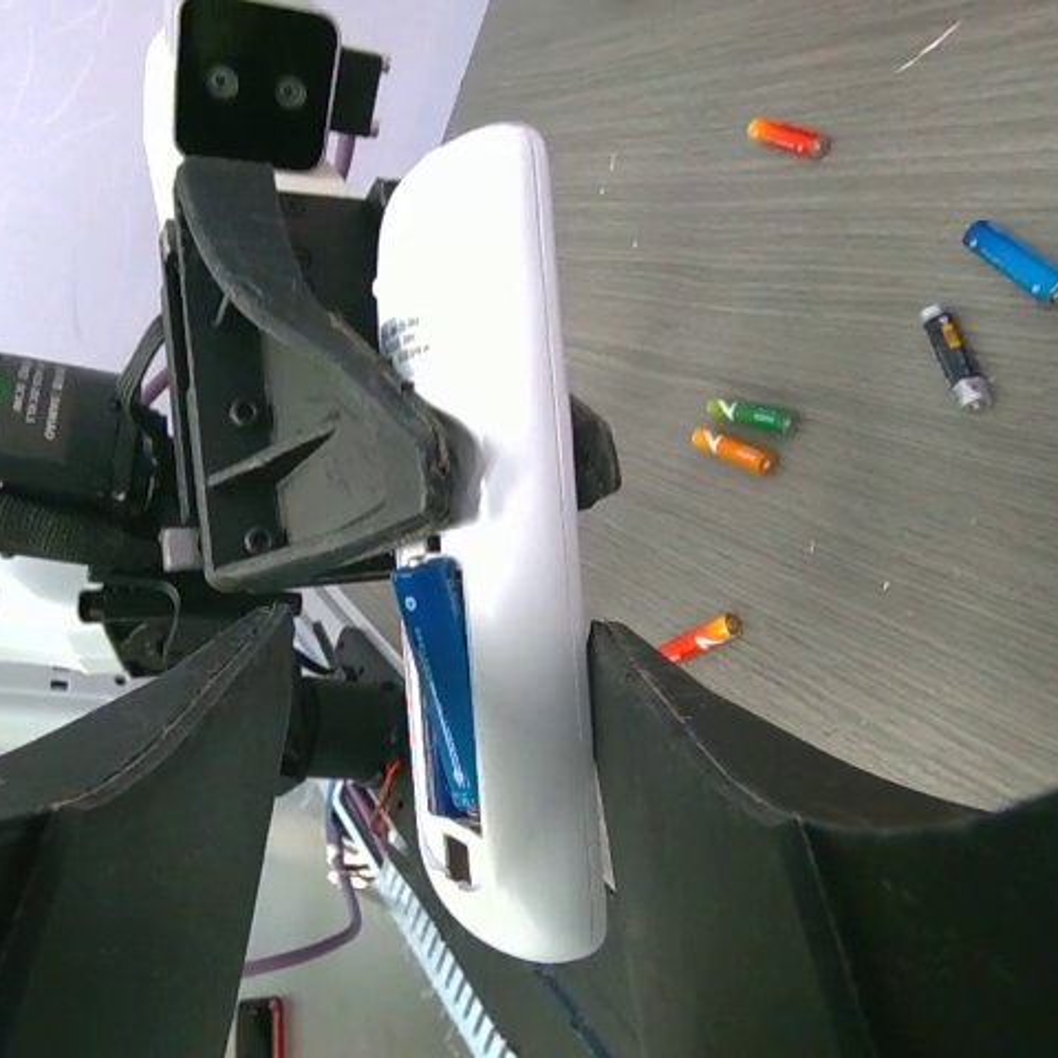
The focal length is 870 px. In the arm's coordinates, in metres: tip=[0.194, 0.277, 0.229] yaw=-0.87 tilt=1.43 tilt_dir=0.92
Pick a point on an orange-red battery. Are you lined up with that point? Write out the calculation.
Orange-red battery: at (799, 142)
Spot straight below the gripper: (1034, 756)
Error right in the picture ≈ -0.017 m
Error up in the picture ≈ 0.258 m
Picture right, in the arm's axes = (cos(yaw), sin(yaw)) = (cos(-0.87), sin(-0.87)) = (0.645, -0.764)
Picture up, in the arm's axes = (-sin(yaw), cos(yaw)) = (0.764, 0.645)
Move = error right * picture right + error up * picture up = -0.017 * (0.645, -0.764) + 0.258 * (0.764, 0.645) = (0.186, 0.179) m
Goal = tip + move = (0.194, 0.277) + (0.186, 0.179) = (0.380, 0.456) m
Length of the move = sqrt(0.186^2 + 0.179^2) = 0.258 m
Lined up (within 0.02 m)? 0.258 >= 0.02, so no
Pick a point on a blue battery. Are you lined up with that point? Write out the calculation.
Blue battery: at (1019, 263)
Spot straight below the gripper: (1034, 756)
Error right in the picture ≈ 0.042 m
Error up in the picture ≈ 0.149 m
Picture right, in the arm's axes = (cos(yaw), sin(yaw)) = (cos(-0.87), sin(-0.87)) = (0.645, -0.764)
Picture up, in the arm's axes = (-sin(yaw), cos(yaw)) = (0.764, 0.645)
Move = error right * picture right + error up * picture up = 0.042 * (0.645, -0.764) + 0.149 * (0.764, 0.645) = (0.141, 0.064) m
Goal = tip + move = (0.194, 0.277) + (0.141, 0.064) = (0.335, 0.341) m
Length of the move = sqrt(0.141^2 + 0.064^2) = 0.155 m
Lined up (within 0.02 m)? 0.155 >= 0.02, so no
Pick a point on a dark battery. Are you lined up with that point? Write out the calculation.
Dark battery: at (970, 391)
Spot straight below the gripper: (1034, 756)
Error right in the picture ≈ 0.016 m (measured parallel to the ground, though from here the point appears left of the landing spot)
Error up in the picture ≈ 0.116 m
Picture right, in the arm's axes = (cos(yaw), sin(yaw)) = (cos(-0.87), sin(-0.87)) = (0.645, -0.764)
Picture up, in the arm's axes = (-sin(yaw), cos(yaw)) = (0.764, 0.645)
Move = error right * picture right + error up * picture up = 0.016 * (0.645, -0.764) + 0.116 * (0.764, 0.645) = (0.099, 0.063) m
Goal = tip + move = (0.194, 0.277) + (0.099, 0.063) = (0.293, 0.340) m
Length of the move = sqrt(0.099^2 + 0.063^2) = 0.117 m
Lined up (within 0.02 m)? 0.117 >= 0.02, so no
